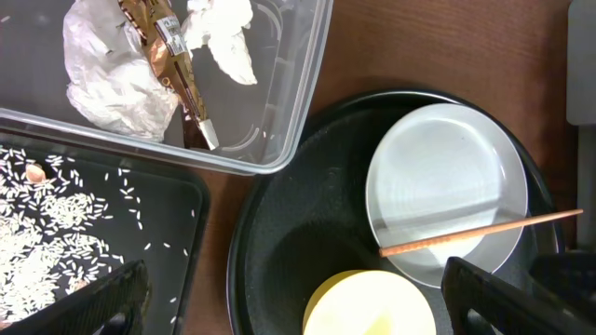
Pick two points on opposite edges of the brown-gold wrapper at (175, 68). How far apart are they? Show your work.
Actual span ≈ 3.0 cm
Edges: (157, 77), (191, 61)
Span in the image = √((191 - 157)² + (77 - 61)²) = 38 px
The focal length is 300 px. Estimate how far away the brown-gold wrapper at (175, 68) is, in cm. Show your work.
Depth = focal length × actual span / span in the image = 300 × 3.0 / 38 = 23.7 cm
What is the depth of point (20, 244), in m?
0.242
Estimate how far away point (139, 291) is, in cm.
9.0
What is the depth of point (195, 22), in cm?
25.7
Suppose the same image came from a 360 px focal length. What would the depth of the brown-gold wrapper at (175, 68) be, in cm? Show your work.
Depth = focal length × actual span / span in the image = 360 × 3.0 / 38 = 28.4 cm
